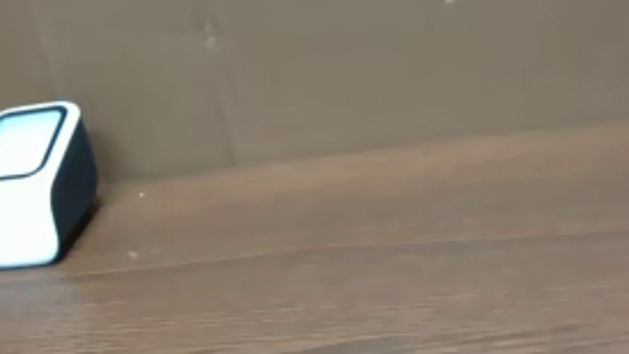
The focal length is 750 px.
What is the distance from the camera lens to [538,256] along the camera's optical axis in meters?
0.457

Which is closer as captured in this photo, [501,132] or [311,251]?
[311,251]

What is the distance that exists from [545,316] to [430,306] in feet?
0.202

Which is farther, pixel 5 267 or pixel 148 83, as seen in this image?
pixel 148 83

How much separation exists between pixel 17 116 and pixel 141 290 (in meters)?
0.212

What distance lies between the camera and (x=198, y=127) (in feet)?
2.149

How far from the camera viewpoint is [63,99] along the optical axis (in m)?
0.657

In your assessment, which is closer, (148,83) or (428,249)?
(428,249)

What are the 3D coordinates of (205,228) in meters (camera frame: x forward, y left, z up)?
(0.559, 0.083, -0.039)

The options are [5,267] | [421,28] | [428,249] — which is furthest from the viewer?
[421,28]

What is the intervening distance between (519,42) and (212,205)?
0.273 meters

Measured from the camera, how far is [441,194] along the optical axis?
548 millimetres

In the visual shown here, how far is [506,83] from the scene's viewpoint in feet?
2.005

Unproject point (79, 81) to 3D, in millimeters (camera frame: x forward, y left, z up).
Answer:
(647, 209, 84)

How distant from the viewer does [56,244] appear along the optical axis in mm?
542

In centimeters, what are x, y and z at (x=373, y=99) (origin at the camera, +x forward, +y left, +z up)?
(62.8, -4.7, 6.4)

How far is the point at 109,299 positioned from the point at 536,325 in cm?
26.8

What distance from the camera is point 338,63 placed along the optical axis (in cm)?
61.7

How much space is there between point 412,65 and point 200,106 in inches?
7.20

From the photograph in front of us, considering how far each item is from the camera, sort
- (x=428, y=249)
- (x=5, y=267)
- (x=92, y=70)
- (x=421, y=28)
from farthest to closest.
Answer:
(x=92, y=70)
(x=421, y=28)
(x=5, y=267)
(x=428, y=249)

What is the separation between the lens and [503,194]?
53.2 centimetres

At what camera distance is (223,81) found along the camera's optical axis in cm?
63.4

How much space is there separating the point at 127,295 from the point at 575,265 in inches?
11.06
